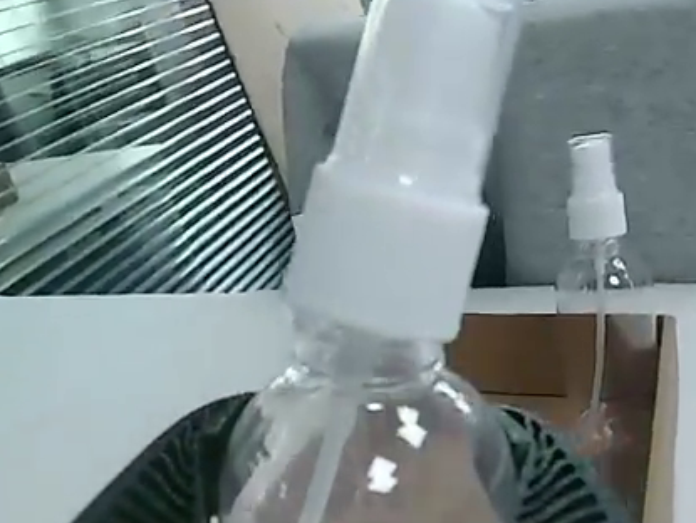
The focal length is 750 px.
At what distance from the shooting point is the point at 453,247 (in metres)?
0.094

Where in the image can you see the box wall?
(560, 347)

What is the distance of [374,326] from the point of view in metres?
0.096

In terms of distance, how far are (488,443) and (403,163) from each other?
4.5 cm

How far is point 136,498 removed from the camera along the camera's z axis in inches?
3.86

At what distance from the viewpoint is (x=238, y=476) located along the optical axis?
0.108 metres

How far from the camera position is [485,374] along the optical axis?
0.427 m

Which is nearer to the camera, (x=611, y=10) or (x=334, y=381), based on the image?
(x=334, y=381)

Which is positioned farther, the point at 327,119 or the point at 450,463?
the point at 327,119

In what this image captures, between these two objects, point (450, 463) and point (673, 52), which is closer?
point (450, 463)

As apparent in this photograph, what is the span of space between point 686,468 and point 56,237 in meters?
0.898

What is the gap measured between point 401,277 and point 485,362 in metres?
0.342

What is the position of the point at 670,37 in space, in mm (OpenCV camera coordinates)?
(192, -133, 453)

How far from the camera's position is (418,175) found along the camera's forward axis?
3.62 inches

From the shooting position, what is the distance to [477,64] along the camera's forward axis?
0.295 ft

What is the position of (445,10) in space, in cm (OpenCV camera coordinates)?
(1.1, -2.9, 8.8)

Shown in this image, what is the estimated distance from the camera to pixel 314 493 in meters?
0.103

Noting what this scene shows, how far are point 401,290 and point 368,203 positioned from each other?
12 mm
